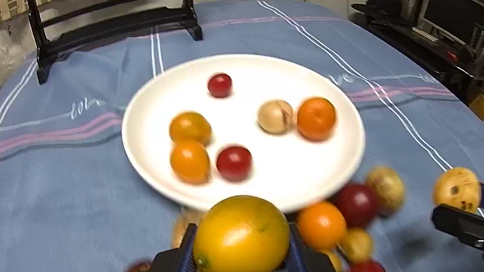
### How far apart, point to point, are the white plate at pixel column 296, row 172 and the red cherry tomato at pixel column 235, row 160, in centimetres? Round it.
They're about 7 centimetres apart.

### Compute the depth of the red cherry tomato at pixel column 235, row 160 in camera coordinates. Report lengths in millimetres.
Depth: 226 millimetres.

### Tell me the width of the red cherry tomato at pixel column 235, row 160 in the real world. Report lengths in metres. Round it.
Around 0.03 metres across.

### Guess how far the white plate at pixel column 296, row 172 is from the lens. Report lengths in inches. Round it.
Roughly 10 inches.

